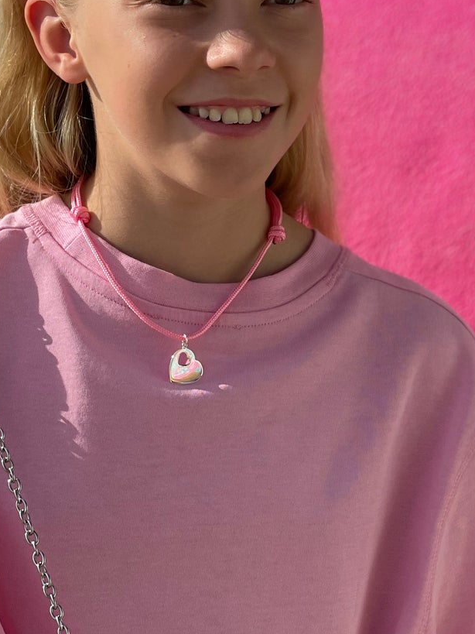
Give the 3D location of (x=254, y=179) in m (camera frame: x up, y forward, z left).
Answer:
(0.10, 1.20, -0.01)

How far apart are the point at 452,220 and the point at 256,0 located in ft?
2.00

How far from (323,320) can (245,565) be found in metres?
0.20

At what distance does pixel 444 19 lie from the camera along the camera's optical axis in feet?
5.56

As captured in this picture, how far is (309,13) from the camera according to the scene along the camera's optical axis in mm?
1205

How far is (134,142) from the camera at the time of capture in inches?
47.0

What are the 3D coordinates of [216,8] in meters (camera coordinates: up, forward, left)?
(0.23, 1.16, 0.02)

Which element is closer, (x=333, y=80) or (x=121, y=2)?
(x=121, y=2)

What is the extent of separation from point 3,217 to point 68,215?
8 centimetres

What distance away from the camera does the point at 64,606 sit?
3.94ft

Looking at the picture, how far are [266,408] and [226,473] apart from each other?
0.19ft

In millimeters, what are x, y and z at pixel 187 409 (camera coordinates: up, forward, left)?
(-70, 1208, 37)

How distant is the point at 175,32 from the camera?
1154mm

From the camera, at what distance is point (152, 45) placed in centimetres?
115

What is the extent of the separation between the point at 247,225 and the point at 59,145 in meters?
0.18

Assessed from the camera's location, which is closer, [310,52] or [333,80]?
[310,52]

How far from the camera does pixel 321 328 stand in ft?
4.12

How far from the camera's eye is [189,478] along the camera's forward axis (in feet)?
3.95

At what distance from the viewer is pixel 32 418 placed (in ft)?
3.96

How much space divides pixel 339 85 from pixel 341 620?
703 mm
